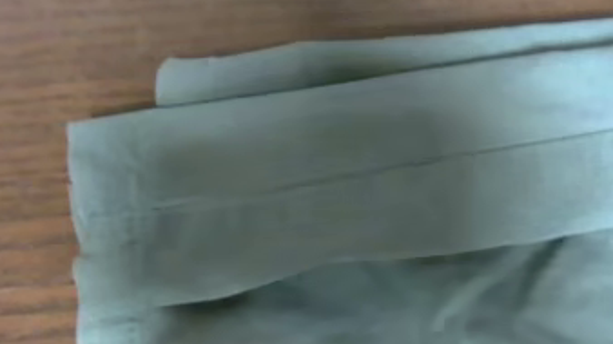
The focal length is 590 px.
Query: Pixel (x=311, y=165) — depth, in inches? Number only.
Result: 8.4
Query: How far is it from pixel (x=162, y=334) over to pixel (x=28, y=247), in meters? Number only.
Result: 0.054
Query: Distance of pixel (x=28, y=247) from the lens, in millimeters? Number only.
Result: 209
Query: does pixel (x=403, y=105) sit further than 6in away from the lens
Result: Yes
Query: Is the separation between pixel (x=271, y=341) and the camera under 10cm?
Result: No
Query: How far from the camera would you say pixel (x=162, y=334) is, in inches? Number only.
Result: 7.8
